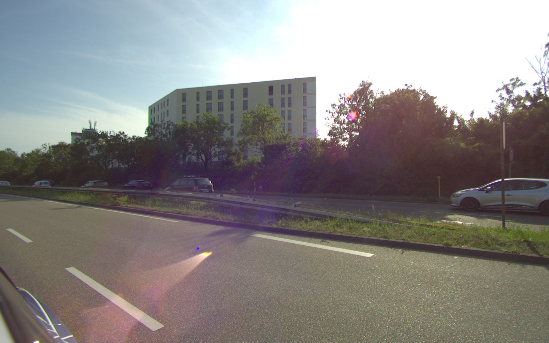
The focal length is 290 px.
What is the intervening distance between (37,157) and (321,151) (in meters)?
77.7

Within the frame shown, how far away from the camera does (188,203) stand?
1334 centimetres

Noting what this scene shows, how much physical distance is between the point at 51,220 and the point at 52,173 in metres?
74.9

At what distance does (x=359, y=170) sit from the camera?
21.8m

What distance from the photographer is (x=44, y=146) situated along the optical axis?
2885 inches

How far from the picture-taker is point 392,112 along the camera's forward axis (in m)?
22.4

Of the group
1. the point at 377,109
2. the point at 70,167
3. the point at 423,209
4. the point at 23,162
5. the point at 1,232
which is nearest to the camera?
the point at 1,232

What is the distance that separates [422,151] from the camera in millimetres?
19425

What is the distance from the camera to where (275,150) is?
29794mm

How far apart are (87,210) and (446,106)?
1151 inches

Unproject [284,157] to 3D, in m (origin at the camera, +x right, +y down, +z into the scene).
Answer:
(1.50, -1.34, 28.92)

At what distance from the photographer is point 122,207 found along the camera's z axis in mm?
13579

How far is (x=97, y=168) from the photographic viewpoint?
5656cm

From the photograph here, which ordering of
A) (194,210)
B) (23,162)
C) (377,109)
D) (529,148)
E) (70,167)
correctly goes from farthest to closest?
1. (23,162)
2. (70,167)
3. (377,109)
4. (529,148)
5. (194,210)

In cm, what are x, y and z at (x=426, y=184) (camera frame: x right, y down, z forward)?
(1046, 91, 1906)

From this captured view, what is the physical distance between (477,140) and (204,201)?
19.4 m

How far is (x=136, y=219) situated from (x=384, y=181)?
1653 cm

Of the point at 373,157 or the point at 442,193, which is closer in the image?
the point at 442,193

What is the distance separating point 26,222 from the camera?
10324mm

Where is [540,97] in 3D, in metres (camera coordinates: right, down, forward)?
(18.45, -4.84, 19.49)

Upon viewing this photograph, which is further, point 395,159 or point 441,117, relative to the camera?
point 441,117

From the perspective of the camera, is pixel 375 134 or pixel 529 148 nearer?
pixel 529 148

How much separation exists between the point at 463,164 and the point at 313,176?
35.0 ft
